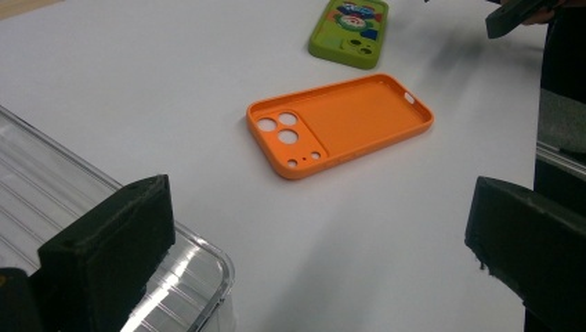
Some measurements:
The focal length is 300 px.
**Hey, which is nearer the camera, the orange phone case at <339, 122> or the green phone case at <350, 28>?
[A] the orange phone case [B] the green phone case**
A

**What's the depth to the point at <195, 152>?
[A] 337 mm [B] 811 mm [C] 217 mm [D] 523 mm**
C

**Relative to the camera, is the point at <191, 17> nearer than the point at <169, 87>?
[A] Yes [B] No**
B

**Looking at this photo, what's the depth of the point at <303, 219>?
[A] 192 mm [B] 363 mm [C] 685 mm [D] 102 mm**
A

